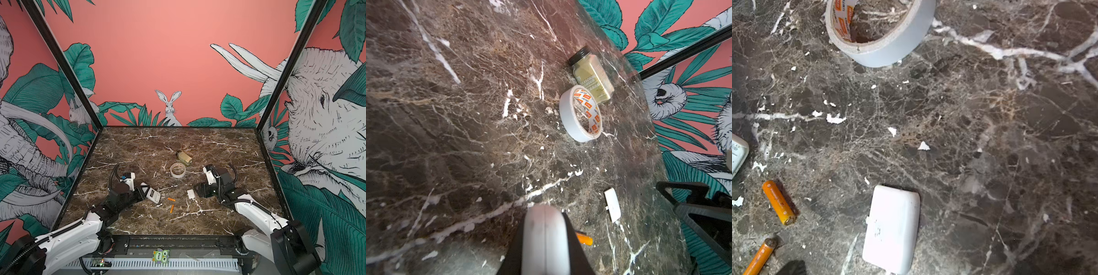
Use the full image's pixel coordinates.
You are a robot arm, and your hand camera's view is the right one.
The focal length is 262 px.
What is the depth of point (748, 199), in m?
0.246
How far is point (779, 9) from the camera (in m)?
0.294
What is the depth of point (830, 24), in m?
0.217
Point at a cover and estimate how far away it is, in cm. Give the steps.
Location: (890, 228)
Opposite edges: (867, 224), (918, 234)
Apparent size = √((918 - 867)² + (234 - 224)²) = 52 px
True size ≈ 3.7 cm
Depth = focal length · true size / apparent size = 262 · 3.7 / 52 = 18.6 cm
